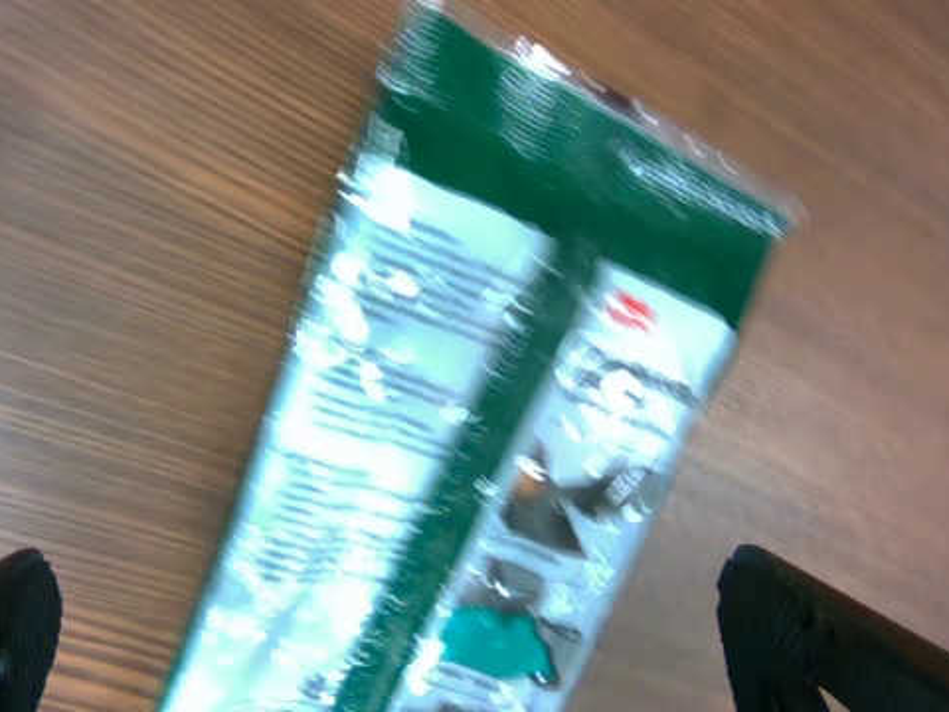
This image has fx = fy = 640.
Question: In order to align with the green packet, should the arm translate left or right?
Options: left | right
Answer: right

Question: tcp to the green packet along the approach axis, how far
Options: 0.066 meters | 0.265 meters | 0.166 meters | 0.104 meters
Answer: 0.104 meters

